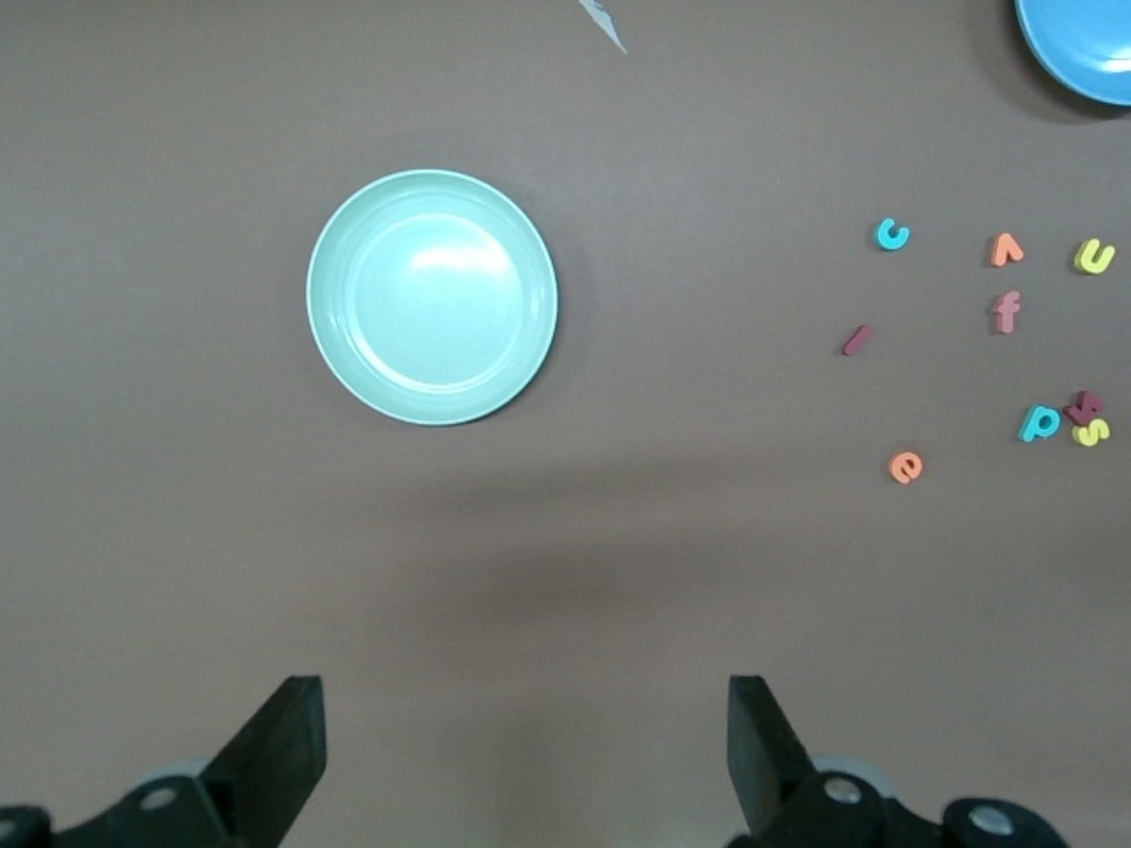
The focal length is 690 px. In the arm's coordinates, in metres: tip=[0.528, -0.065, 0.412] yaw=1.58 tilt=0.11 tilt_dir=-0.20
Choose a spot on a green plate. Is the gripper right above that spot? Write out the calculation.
Green plate: at (430, 281)
Spot straight below the gripper: (570, 408)
Gap right in the image ≈ -0.111 m
Gap up in the image ≈ 0.107 m
Image right, in the arm's axes = (cos(yaw), sin(yaw)) = (cos(1.58), sin(1.58)) = (-0.009, 1.000)
Image up, in the arm's axes = (-sin(yaw), cos(yaw)) = (-1.000, -0.009)
Move = gap right × image right + gap up × image up = -0.111 × (-0.009, 1.000) + 0.107 × (-1.000, -0.009) = (-0.106, -0.112) m
New position = tip + move = (0.528, -0.065) + (-0.106, -0.112) = (0.422, -0.177) m
Length of the move = √((-0.106)² + (-0.112)²) = 0.154 m
Lined up (within 0.02 m)? 0.154 ≥ 0.02, so no
